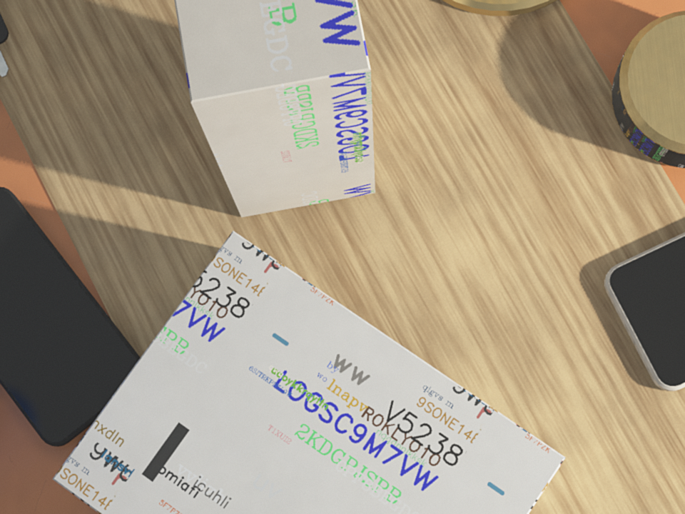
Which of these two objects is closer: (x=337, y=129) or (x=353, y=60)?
(x=353, y=60)

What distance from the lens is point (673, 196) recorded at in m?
0.776

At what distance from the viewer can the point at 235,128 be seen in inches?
24.56

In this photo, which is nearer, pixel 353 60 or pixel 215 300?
pixel 353 60

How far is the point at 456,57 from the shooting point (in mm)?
798

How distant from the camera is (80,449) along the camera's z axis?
27.51 inches

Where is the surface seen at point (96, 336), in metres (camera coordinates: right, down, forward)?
(-0.138, 0.045, 0.762)

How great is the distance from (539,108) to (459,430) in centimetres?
20.6

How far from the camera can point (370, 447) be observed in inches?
27.33

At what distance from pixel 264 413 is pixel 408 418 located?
0.243ft

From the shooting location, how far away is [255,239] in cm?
77.9

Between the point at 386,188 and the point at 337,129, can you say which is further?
the point at 386,188

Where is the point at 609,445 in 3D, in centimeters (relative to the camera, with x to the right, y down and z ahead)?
(14.7, 10.4, 74.8)

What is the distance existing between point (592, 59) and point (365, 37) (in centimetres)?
13.3

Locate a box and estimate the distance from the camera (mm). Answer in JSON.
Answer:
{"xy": [295, 415], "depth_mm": 699}

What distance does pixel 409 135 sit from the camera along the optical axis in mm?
789

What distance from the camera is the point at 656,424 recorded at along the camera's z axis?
0.750 metres

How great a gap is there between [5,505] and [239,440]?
15.1cm
